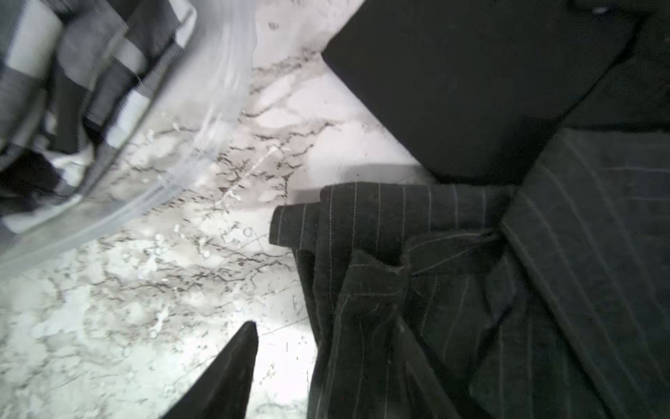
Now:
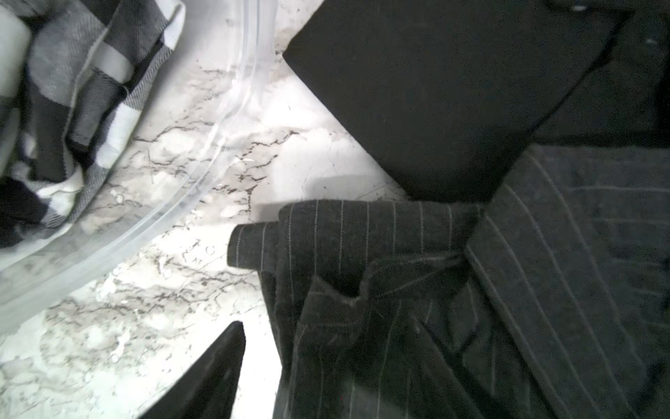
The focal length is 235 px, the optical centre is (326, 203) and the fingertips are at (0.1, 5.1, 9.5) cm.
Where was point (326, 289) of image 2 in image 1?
[370, 260]
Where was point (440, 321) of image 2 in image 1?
[477, 295]
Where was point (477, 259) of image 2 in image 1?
[514, 232]
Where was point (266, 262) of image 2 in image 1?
[305, 240]
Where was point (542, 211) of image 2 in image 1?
[575, 188]
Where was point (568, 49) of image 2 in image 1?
[591, 46]
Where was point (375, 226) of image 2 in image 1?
[411, 206]
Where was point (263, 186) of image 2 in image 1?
[299, 173]
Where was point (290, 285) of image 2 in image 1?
[329, 261]
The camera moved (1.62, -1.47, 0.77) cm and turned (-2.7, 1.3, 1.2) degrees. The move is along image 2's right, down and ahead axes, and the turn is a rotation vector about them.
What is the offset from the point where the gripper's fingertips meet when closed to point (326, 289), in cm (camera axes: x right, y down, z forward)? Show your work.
In image 1: (370, 260)
Lens distortion: small
Without the rotation = (370, 260) rotated by (2.7, -1.3, -1.2) degrees = (365, 247)
Disparity in y = 247 - 289 = -42 px
Pixels from centre = 247 - 203 = 44 px
Depth = (focal length × move down - pixels from centre × move ahead) / disparity = (235 × (-1.47) - 44 × 0.77) / (-42) = (-345.45 - 33.88) / (-42) = -379.33 / (-42) = 9.0 cm
Right of the camera ≈ 0.0 cm
Down from the camera ≈ 3.1 cm
Offset = (right, down, depth) - fingertips = (0.0, 3.1, 9.0) - (0.1, 5.1, 9.5) = (-0.1, -2.0, -0.5) cm
Between the fingers? no
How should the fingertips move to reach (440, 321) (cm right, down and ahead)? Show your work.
In image 1: (477, 295)
Lens distortion: small
Without the rotation = (477, 295) rotated by (2.7, -1.3, -1.2) degrees = (469, 278)
Disparity in y = 278 - 321 = -43 px
Pixels from centre = 278 - 203 = 75 px
Depth = (focal length × move down - pixels from centre × move ahead) / disparity = (235 × (-1.47) - 75 × 0.77) / (-43) = (-345.45 - 57.75) / (-43) = -403.2 / (-43) = 9.4 cm
Right of the camera ≈ 4.6 cm
Down from the camera ≈ 4.4 cm
Offset = (right, down, depth) - fingertips = (4.6, 4.4, 9.4) - (0.1, 5.1, 9.5) = (4.5, -0.7, -0.1) cm
Between the fingers? maybe
